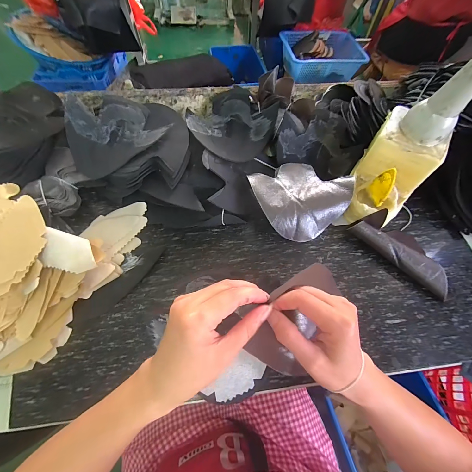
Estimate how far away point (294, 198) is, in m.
0.40
